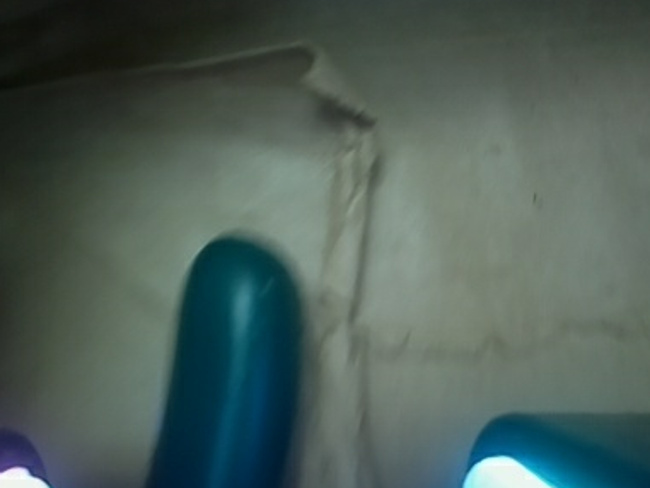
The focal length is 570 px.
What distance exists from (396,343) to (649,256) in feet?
0.178

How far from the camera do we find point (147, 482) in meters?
0.104

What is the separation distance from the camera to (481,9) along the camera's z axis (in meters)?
0.127

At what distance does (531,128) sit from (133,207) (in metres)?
0.086

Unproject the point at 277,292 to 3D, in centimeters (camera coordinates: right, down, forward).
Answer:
(-0.9, 0.9, 10.7)

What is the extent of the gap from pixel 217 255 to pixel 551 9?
3.52 inches

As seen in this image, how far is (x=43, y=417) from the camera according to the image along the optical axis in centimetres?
11.1

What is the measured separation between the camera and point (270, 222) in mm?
118

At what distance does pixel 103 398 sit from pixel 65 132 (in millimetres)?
60

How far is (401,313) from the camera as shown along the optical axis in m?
0.118

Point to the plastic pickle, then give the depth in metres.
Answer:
(224,432), 0.099 metres

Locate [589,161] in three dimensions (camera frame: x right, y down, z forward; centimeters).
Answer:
(5.5, -1.7, 12.4)

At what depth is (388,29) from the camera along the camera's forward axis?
0.126m

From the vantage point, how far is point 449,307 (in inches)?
4.65

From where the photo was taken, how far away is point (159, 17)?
121mm
